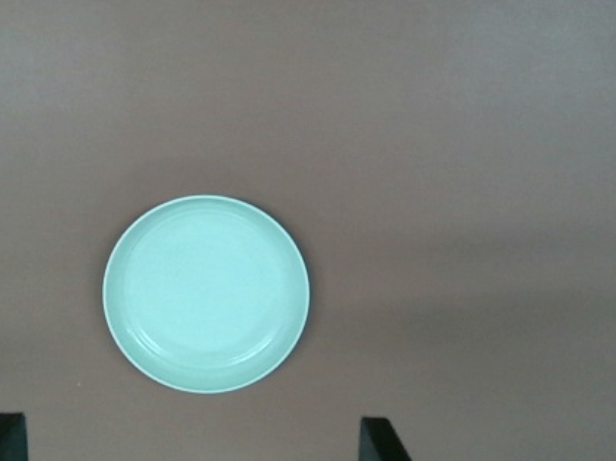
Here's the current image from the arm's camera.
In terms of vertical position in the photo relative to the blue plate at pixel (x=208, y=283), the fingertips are further down.
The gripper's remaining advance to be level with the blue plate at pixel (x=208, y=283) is 39.5 cm.
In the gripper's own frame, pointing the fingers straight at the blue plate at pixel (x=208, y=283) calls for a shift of 1.3 cm left and 4.5 cm down.
